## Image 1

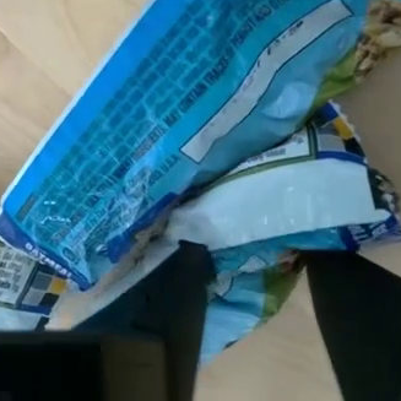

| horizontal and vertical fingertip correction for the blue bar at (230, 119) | left by 0.8cm; up by 3.9cm |
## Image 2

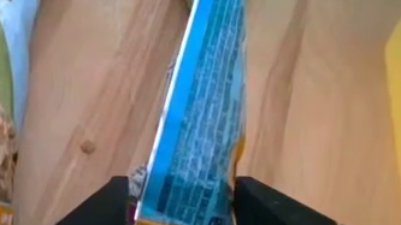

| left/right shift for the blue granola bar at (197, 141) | right by 0.4cm |
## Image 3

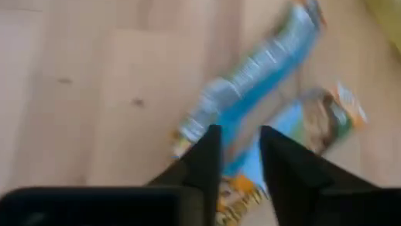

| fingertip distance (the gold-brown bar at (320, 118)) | 10.3cm |
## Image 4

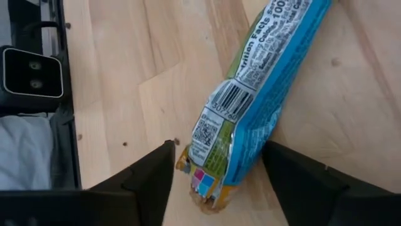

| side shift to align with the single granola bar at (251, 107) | right by 1.0cm |
